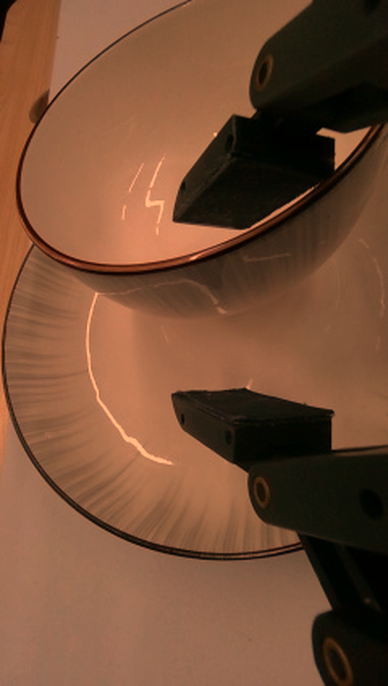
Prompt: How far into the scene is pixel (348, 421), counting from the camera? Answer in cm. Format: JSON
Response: {"value_cm": 11.6}

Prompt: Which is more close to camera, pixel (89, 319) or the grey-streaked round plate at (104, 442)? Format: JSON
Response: {"value": "grey-streaked round plate at (104, 442)"}

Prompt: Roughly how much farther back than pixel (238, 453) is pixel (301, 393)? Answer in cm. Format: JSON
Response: {"value_cm": 5.7}

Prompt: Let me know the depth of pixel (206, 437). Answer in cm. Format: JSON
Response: {"value_cm": 8.1}

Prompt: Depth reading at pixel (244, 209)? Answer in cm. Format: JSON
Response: {"value_cm": 9.1}

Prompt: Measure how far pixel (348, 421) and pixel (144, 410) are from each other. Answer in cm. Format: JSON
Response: {"value_cm": 7.6}

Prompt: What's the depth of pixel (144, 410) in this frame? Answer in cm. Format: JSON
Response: {"value_cm": 14.2}

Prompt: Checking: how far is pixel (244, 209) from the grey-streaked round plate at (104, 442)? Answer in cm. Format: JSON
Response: {"value_cm": 9.8}

